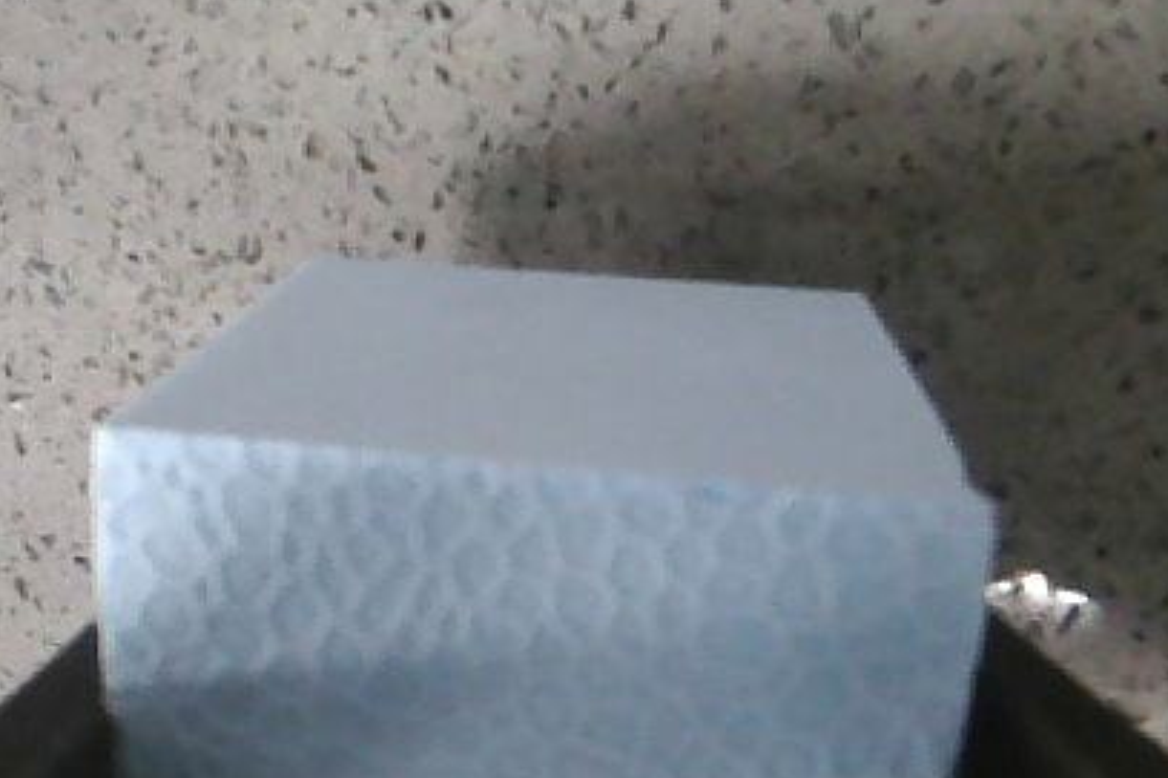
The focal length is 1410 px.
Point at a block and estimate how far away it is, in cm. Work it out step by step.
Location: (546, 601)
Opposite edges: (104, 640), (977, 640)
Apparent size = 977 - 104 = 873 px
Real size ≈ 5.9 cm
Depth = focal length · real size / apparent size = 1410 · 5.9 / 873 = 9.5 cm
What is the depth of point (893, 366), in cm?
12.4
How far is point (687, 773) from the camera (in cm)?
9.7
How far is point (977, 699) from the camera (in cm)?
9.4
